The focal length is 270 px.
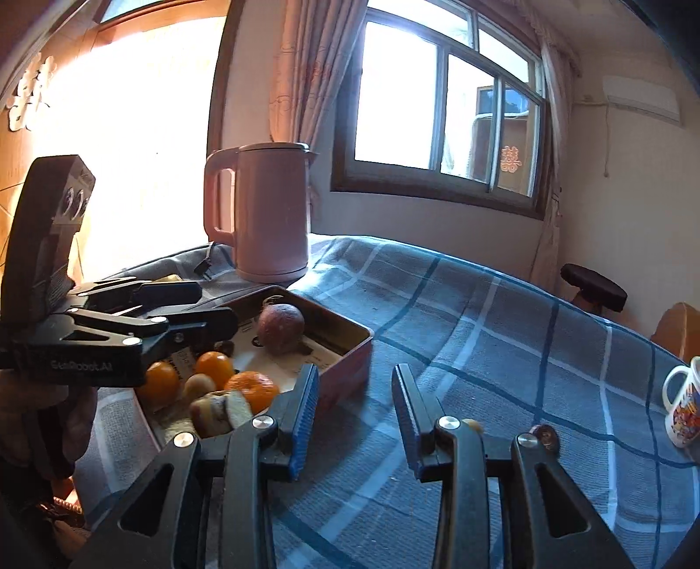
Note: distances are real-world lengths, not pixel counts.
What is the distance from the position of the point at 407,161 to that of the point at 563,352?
1319mm

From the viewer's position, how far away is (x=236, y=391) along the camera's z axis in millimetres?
156

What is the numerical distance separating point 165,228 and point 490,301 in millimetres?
1325

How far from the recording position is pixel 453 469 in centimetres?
5.8

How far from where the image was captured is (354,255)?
0.476 metres

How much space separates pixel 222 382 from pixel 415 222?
1350 millimetres

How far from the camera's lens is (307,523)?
0.401ft

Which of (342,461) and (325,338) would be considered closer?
(342,461)

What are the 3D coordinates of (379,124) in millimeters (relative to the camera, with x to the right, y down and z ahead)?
(133, -890, 1141)

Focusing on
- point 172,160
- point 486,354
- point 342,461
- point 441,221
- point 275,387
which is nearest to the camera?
point 342,461

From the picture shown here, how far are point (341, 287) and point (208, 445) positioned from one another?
1.160 ft

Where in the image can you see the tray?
[346,354]

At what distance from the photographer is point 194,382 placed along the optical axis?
0.185 m

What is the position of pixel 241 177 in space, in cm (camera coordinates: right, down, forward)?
(-17.8, -19.7, 37.0)

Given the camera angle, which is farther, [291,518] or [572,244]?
[572,244]

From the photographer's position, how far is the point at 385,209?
1274 mm

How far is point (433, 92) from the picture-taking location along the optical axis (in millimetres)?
1136

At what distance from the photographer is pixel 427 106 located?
46.10 inches
